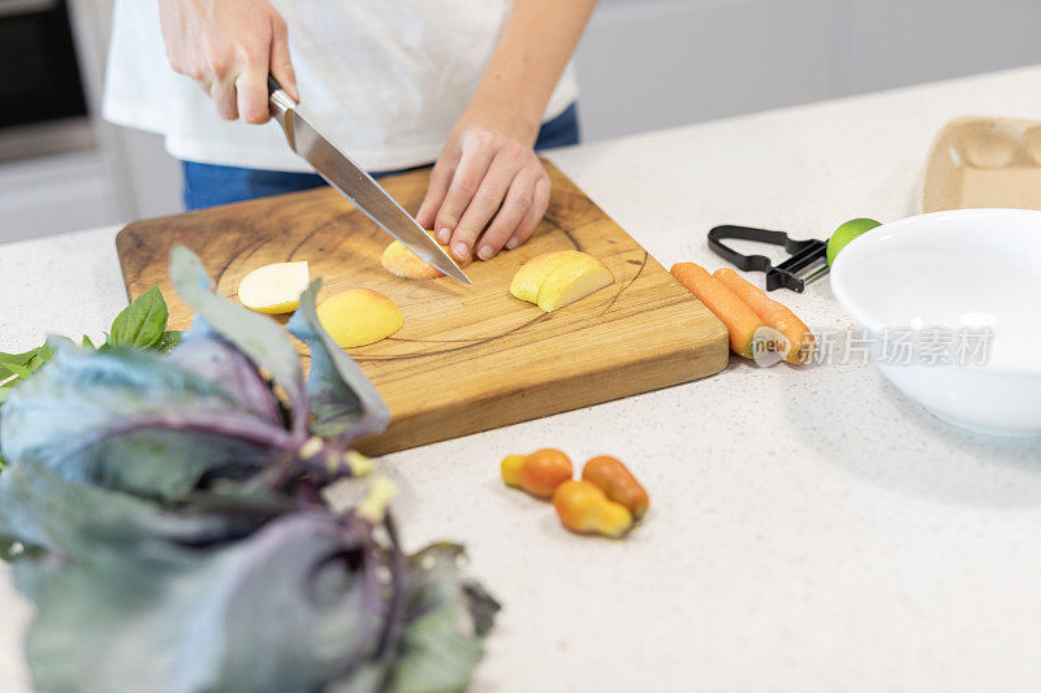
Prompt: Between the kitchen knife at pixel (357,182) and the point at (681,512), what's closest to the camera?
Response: The point at (681,512)

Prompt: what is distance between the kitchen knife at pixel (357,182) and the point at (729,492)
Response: 16.3 inches

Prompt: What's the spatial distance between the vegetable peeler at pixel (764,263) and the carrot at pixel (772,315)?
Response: 4.0 inches

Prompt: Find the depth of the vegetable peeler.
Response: 47.0 inches

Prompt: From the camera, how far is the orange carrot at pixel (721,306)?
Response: 44.0 inches

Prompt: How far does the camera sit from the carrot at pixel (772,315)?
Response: 43.5 inches

